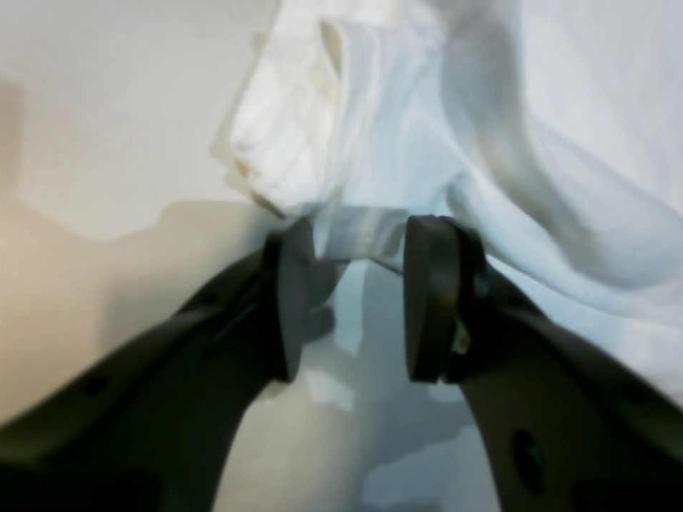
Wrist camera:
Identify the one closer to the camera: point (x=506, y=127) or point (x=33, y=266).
Point (x=33, y=266).
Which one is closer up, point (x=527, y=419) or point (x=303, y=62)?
Point (x=527, y=419).
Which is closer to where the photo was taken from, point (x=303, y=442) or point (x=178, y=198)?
Point (x=178, y=198).
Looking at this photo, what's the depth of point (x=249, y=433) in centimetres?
13.9 cm.
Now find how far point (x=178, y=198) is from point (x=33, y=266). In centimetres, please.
4.2 cm.
